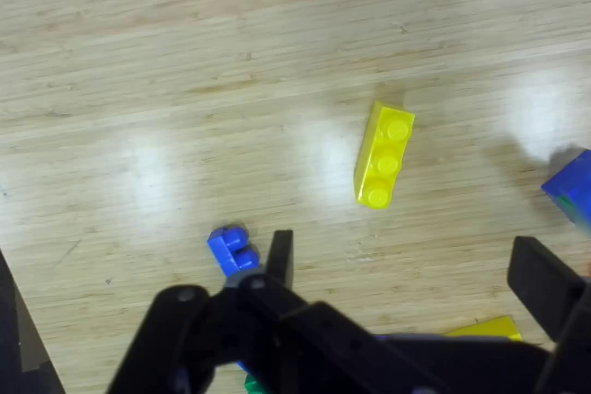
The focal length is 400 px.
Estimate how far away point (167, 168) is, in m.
0.468
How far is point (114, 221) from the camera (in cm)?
49.3
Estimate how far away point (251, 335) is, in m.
0.115
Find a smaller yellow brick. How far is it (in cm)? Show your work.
Pixel: (389, 129)
Opposite edges: (367, 205), (395, 108)
Size in pixels = sqrt((395 - 367)**2 + (205 - 108)**2) = 101 px
Physical size ~ 9.2 cm
Distance = focal length * physical size / size in pixels = 400 * 9.2 / 101 = 36.4 cm
